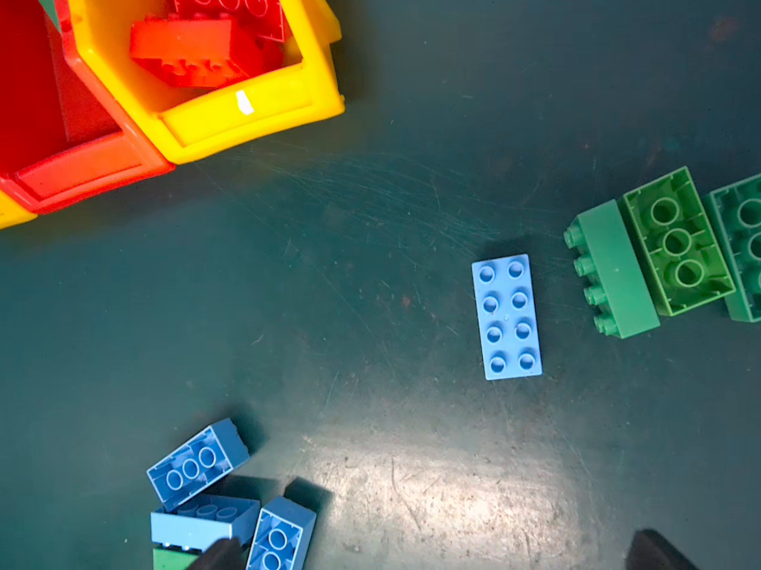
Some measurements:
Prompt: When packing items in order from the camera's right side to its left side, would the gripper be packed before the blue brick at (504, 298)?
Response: no

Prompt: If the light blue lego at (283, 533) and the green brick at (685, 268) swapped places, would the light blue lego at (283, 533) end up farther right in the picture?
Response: yes

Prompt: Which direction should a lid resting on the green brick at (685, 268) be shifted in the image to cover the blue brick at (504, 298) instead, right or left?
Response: left

